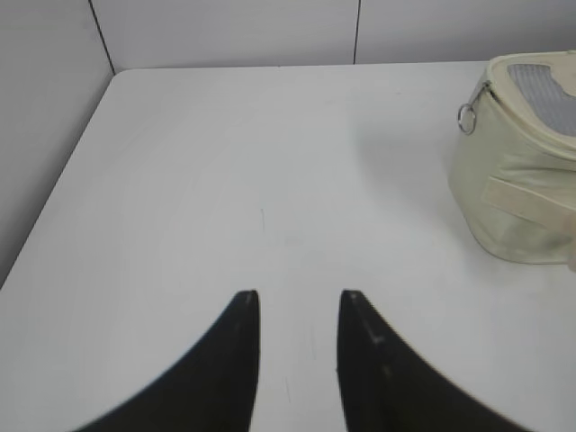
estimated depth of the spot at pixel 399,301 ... 0.398 meters.
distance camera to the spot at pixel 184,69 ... 0.705 meters.
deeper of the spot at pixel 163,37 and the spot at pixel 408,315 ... The spot at pixel 163,37.
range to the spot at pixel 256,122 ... 0.599 meters.
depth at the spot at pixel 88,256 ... 0.441 meters.
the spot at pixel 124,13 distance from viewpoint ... 0.684 meters.
